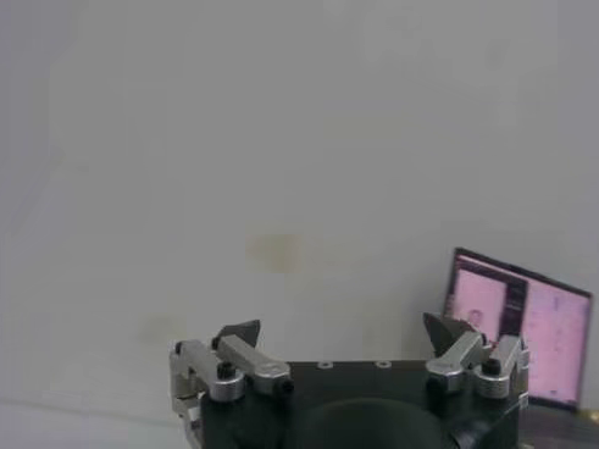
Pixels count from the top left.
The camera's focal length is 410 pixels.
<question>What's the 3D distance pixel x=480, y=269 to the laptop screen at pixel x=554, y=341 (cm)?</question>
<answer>Around 22.9cm</answer>
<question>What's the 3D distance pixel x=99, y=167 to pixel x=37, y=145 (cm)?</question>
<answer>Around 9.2cm</answer>
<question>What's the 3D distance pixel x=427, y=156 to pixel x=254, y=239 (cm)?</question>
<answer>Around 38.3cm</answer>
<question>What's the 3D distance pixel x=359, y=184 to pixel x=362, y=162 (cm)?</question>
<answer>Around 4.3cm</answer>
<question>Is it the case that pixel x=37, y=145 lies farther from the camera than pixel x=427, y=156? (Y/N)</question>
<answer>N</answer>
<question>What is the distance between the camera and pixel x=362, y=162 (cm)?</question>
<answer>Around 77.5cm</answer>
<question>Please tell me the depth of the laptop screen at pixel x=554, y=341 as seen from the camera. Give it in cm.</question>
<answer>Around 75.7cm</answer>
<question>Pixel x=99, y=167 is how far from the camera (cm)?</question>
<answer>Around 68.0cm</answer>
